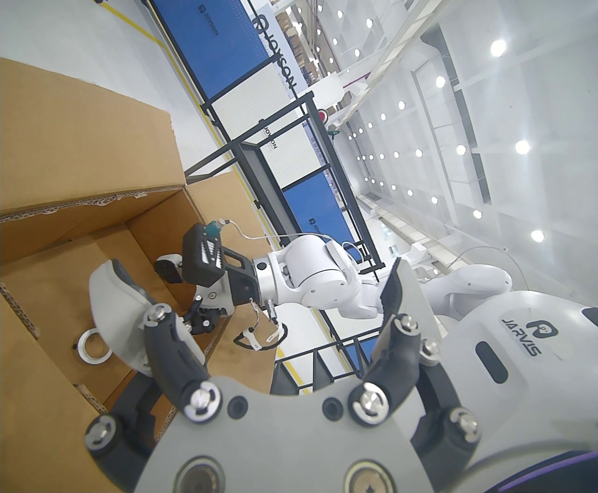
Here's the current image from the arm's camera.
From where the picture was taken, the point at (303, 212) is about 3.138 m away.
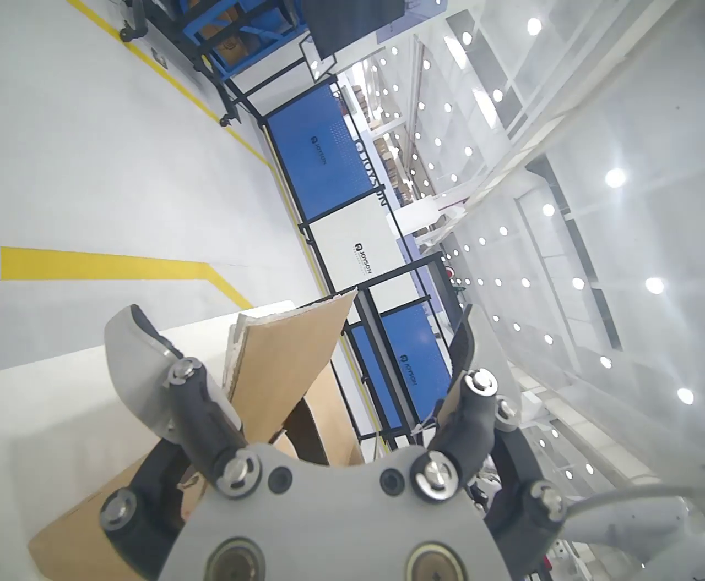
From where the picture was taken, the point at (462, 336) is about 0.106 m away.
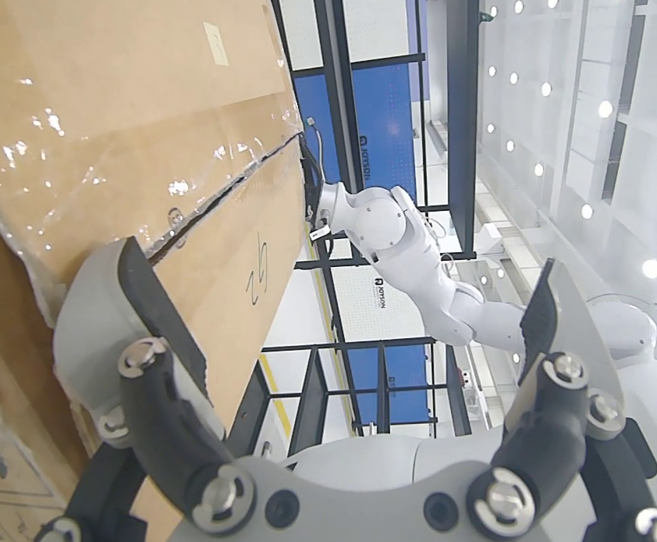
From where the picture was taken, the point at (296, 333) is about 2.929 m away.
